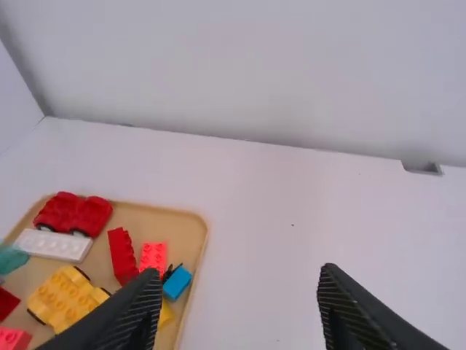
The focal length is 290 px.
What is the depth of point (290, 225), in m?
0.420
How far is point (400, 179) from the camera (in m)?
0.492
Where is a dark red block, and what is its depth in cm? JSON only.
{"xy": [122, 255], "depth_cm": 34.1}
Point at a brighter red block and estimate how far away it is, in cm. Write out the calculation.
Location: (153, 257)
Opposite edges: (140, 257), (166, 259)
Apparent size = sqrt((166 - 140)^2 + (259 - 257)^2) = 26 px
Real size ≈ 3.4 cm
Depth = focal length * real size / apparent size = 290 * 3.4 / 26 = 37.9 cm
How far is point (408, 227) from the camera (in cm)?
42.3
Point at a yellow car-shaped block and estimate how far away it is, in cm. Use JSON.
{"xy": [66, 297], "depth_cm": 30.8}
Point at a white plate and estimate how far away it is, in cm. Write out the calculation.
Location: (54, 246)
Opposite edges: (16, 239), (88, 251)
Apparent size = sqrt((88 - 16)^2 + (251 - 239)^2) = 73 px
Real size ≈ 9.9 cm
Depth = focal length * real size / apparent size = 290 * 9.9 / 73 = 39.3 cm
